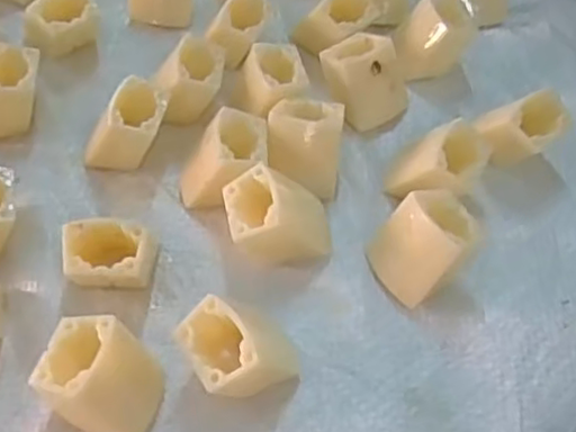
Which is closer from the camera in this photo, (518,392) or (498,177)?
(518,392)

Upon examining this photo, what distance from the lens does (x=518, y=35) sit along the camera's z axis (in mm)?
449

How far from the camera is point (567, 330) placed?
1.077 ft

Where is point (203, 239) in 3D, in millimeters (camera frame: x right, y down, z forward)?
(-40, 11, 350)

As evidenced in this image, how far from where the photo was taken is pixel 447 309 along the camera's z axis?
1.098 ft

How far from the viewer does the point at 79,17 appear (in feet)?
1.333

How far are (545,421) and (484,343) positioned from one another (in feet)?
0.129

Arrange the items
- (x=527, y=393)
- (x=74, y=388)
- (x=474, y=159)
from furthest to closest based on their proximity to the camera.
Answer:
(x=474, y=159) > (x=527, y=393) > (x=74, y=388)

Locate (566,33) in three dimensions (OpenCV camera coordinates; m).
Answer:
(0.168, -0.110, 0.449)

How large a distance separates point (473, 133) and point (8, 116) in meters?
0.233

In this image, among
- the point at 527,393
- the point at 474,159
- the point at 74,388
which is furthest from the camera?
the point at 474,159

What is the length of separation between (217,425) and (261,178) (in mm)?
110

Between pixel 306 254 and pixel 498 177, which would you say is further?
pixel 498 177

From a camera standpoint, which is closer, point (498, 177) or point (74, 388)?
point (74, 388)

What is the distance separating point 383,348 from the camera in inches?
12.50

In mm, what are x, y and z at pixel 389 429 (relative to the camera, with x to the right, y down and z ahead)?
(40, 85, 295)

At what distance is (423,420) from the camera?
301 mm

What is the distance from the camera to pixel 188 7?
45.2 cm

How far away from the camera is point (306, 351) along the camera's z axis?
1.042 feet

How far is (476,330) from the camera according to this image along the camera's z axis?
0.327 m

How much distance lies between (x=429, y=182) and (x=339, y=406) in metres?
0.113

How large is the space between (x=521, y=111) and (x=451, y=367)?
13.3 cm

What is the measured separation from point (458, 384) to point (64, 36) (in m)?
0.274
